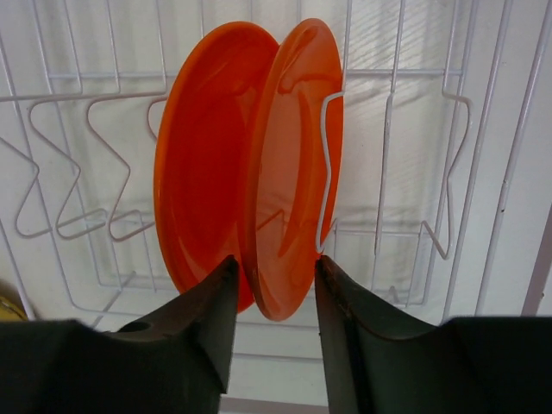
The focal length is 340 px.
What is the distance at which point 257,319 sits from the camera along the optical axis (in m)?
0.313

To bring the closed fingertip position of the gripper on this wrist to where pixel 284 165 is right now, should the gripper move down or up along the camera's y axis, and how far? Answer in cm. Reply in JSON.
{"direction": "up", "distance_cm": 4.7}

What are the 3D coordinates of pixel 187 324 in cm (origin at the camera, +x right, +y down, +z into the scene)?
(-2.0, 2.5, 7.4)

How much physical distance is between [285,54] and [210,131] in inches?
1.87

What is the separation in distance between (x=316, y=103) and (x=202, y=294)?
0.434 feet

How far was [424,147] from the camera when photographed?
24.6 centimetres

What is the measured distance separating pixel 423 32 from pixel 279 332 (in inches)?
10.50

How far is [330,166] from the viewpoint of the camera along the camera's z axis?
22.1cm

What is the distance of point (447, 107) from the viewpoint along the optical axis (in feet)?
0.771

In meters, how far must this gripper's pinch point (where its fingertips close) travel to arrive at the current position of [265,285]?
0.011

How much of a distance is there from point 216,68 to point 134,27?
0.449 feet

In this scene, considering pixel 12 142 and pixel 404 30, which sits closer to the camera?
pixel 404 30

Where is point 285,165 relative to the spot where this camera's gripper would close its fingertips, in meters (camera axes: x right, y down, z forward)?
(0.005, -0.047, 0.032)

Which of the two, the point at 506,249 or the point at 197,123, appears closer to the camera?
the point at 197,123

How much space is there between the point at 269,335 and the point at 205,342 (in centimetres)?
25.3

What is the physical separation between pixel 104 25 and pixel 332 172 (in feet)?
0.624

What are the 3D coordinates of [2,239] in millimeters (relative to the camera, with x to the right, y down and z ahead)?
(-254, 27, 306)

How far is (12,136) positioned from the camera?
0.889ft

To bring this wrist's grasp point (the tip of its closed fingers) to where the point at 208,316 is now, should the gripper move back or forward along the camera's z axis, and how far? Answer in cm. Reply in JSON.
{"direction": "back", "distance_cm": 6.4}

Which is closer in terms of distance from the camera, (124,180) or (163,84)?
(163,84)

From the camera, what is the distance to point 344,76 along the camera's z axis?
0.224 m

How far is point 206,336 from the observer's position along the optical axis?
8.0 centimetres

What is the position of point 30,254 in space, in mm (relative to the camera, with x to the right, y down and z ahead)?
(-229, 41, 308)

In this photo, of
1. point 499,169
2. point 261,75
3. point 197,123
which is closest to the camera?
point 197,123

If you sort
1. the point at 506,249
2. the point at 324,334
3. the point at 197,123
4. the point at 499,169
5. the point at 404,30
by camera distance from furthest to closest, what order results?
the point at 506,249 → the point at 499,169 → the point at 404,30 → the point at 197,123 → the point at 324,334

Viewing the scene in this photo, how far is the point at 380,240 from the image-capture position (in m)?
0.271

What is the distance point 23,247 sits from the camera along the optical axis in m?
0.307
